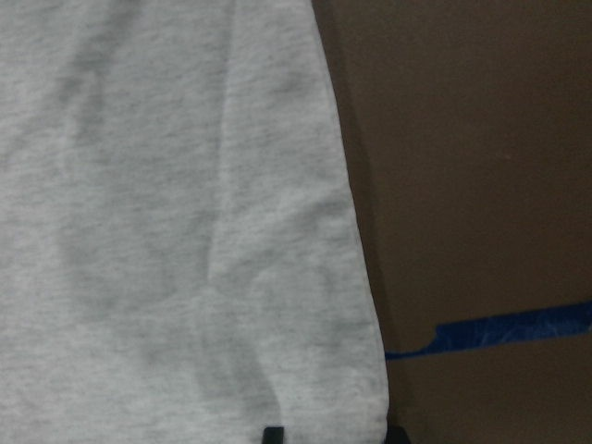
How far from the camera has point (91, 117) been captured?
15.4 centimetres

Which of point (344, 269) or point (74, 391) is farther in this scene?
point (74, 391)

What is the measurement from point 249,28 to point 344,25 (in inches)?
1.24

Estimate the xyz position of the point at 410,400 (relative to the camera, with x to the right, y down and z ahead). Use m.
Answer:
(0.039, 0.062, 0.148)

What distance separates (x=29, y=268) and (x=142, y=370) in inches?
2.30

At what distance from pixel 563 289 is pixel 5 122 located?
205mm

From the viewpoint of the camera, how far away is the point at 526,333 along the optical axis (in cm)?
14.0

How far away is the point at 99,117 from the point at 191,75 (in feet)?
0.12

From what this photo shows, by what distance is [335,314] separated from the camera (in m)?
0.15

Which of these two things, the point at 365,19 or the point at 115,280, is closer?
the point at 365,19

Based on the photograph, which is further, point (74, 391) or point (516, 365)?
point (74, 391)

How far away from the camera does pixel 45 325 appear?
16.5cm

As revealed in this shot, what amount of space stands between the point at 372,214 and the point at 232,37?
0.08 metres

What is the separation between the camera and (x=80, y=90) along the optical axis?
0.15m

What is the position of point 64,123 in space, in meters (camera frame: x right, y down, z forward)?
(-0.085, -0.035, 0.156)

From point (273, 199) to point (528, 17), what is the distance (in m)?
0.10

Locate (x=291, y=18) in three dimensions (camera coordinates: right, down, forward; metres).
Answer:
(-0.002, -0.066, 0.140)

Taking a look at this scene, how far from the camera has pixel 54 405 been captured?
16.8 centimetres

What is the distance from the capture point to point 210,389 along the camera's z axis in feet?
0.52

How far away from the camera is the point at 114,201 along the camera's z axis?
6.15 inches

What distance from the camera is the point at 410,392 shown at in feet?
0.48
